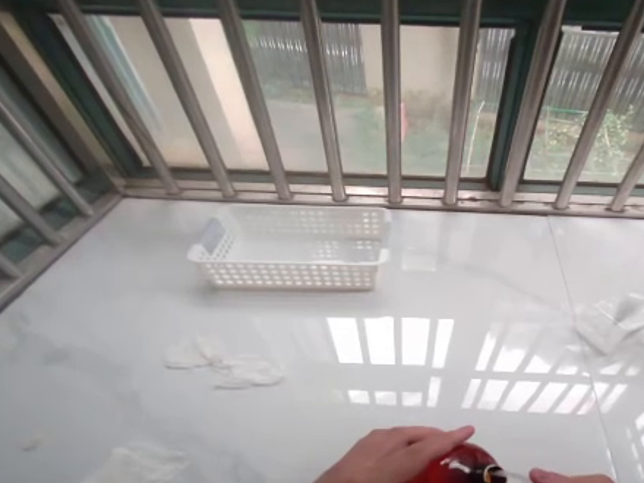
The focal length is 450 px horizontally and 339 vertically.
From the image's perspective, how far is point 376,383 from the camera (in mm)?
1489

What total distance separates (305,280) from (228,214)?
215mm

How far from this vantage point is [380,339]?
124.8 cm

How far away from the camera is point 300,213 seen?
755mm

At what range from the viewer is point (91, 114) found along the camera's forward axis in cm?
90.7

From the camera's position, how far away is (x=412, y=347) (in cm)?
122.3

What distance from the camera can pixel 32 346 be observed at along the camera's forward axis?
643 millimetres

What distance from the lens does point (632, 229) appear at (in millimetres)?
753

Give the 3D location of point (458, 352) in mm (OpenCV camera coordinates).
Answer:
(435, 474, 1362)

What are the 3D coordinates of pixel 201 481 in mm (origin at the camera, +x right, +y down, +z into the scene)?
(-120, 308, 423)

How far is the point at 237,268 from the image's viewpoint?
2.184 ft

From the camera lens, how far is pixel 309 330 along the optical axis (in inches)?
50.70

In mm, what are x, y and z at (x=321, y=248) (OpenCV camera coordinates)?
(2, 20, 734)
